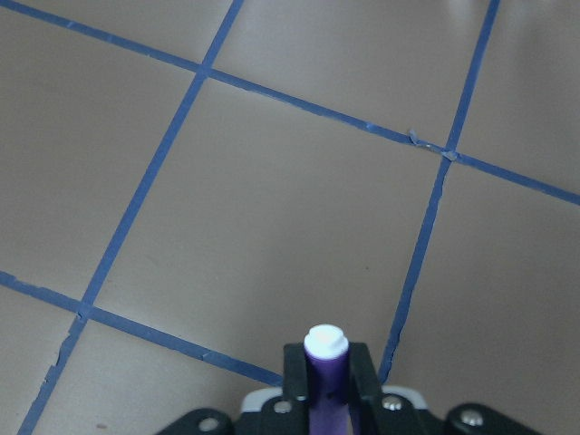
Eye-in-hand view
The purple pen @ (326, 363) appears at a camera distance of one hundred thirty-nine millimetres.
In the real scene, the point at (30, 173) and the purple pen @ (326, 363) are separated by three hundred forty millimetres, point to point.
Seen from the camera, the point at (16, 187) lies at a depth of three hundred sixty-one millimetres.
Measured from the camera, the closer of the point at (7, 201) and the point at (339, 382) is the point at (339, 382).
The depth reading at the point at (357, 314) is three hundred forty-seven millimetres.
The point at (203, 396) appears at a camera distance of three hundred twenty-four millimetres.
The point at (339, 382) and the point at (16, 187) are three hundred fifty-two millimetres apart.
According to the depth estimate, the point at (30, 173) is three hundred sixty-five millimetres from the camera.
